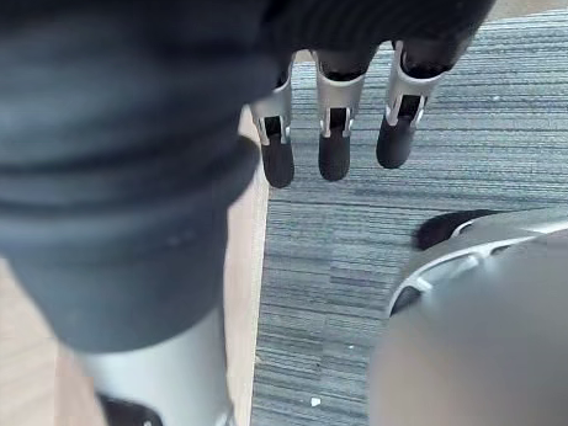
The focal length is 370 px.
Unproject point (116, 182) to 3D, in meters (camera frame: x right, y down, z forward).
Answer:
(-0.019, -0.003, 0.042)

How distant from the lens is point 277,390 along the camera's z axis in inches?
24.14

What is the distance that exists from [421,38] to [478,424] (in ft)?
0.401

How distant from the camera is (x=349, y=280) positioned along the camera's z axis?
1.942 feet

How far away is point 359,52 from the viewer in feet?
0.429

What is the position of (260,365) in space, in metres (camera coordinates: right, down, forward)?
(-0.041, 0.265, 0.624)

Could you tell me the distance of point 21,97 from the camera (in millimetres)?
35

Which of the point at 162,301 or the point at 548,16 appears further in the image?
the point at 548,16

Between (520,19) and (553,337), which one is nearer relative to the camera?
(553,337)

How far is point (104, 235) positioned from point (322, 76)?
12.6 centimetres

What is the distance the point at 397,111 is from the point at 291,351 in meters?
0.532

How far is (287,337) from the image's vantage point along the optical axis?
61.4cm

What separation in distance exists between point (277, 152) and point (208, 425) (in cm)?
11.4

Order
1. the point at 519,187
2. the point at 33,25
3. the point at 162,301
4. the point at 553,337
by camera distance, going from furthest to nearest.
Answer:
the point at 519,187
the point at 553,337
the point at 162,301
the point at 33,25

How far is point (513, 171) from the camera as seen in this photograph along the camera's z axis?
1.774ft

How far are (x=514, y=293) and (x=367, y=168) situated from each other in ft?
1.469

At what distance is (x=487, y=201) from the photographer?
547mm

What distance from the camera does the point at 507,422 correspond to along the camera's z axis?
0.115m

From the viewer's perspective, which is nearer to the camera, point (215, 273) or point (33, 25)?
point (33, 25)

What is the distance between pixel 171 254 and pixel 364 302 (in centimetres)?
56.8

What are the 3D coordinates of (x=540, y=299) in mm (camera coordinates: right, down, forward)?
(101, 34, 145)

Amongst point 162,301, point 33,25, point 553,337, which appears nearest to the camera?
point 33,25

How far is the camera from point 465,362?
0.145m
